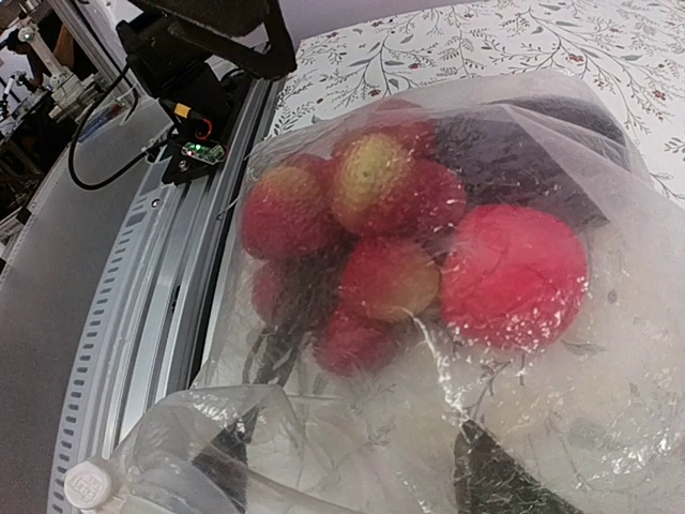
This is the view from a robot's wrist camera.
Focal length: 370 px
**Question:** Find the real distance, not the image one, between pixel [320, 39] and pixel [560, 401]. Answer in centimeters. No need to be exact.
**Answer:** about 50 cm

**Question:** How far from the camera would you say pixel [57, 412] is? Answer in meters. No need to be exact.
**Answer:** about 0.23 m

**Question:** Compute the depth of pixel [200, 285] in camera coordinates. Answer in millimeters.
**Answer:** about 255 mm

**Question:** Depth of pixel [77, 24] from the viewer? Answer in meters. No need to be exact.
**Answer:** about 0.41 m

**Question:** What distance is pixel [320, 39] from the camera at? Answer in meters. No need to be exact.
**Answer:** about 0.44 m

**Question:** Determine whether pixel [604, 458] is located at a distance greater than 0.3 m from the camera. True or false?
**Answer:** false

